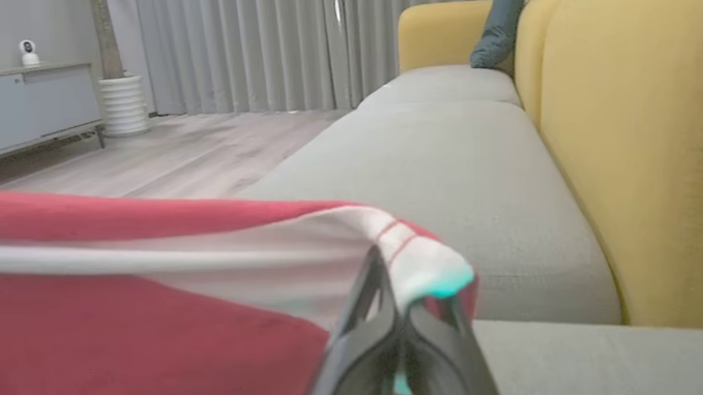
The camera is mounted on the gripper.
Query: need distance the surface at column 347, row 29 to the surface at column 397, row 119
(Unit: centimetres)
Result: Straight line: 277.8 cm.
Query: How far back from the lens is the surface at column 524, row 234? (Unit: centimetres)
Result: It's about 60.3 cm away.
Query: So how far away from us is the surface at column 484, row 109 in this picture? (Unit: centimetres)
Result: 135.5 cm or so.
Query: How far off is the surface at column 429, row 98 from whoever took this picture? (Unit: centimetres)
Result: About 162.6 cm from the camera.
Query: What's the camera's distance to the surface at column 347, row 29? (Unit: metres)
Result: Estimated at 3.855 m.
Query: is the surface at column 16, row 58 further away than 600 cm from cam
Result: No.
